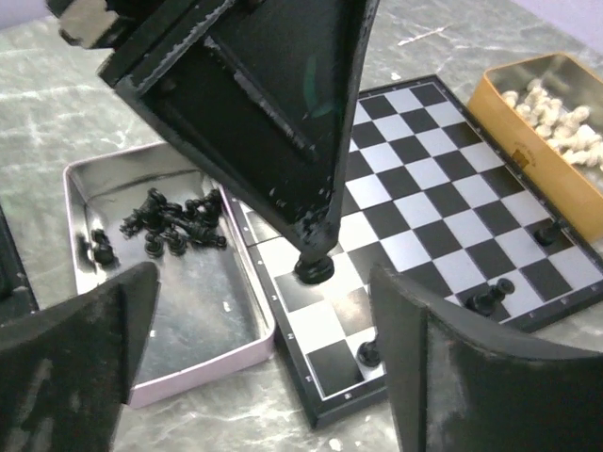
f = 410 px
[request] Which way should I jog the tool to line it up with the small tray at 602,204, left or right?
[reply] Right.
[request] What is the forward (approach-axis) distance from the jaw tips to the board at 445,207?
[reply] 162mm.
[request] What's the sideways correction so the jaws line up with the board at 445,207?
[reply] Right: 152mm.
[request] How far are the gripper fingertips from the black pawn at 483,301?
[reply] 224mm.
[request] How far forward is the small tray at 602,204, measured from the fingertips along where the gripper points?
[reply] 146mm.
